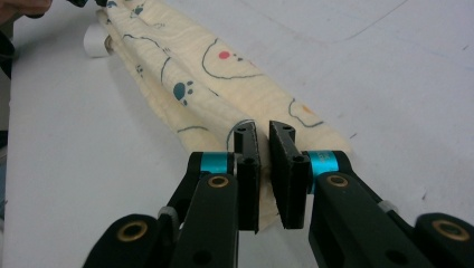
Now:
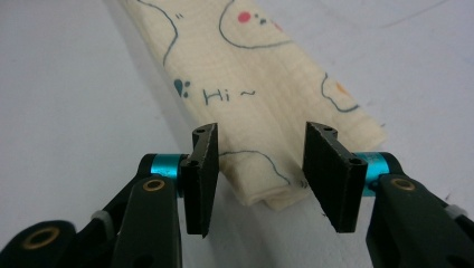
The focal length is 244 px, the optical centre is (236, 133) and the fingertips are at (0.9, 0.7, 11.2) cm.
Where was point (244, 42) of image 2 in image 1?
[223, 74]
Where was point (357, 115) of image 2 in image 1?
[322, 129]
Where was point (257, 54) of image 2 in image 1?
[234, 82]
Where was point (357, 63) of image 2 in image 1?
[326, 78]
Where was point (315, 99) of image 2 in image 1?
[284, 118]
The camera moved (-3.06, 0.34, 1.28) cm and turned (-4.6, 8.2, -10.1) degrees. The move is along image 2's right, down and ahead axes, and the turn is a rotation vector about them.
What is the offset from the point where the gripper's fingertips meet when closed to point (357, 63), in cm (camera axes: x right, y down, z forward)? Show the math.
In image 1: (326, 78)
Lens distortion: small
With the camera's turn undone = (326, 78) rotated by (4.6, -8.2, 10.1) degrees = (299, 73)
Shift in x = 299 − 357 = -58 px
Pixels from centre = 299 − 236 = 63 px
Depth = (focal length × move right − pixels from centre × move ahead) / shift = (244 × (-3.06) − 63 × 1.28) / (-58) = (-746.64 − 80.64) / (-58) = -827.28 / (-58) = 14.3 cm
Right of the camera = (x − centre x) × depth / focal length = (357 − 236) × 14.3 / 244 = 7.1 cm
Down from the camera = (y − centre y) × depth / focal length = (63 − 133) × 14.3 / 244 = -4.1 cm
From the fingertips = (right, down, depth) − fingertips = (7.1, -4.1, 14.3) − (0.9, 0.7, 11.2) = (6.2, -4.8, 3.1) cm
Is that point where the fingertips would close? no
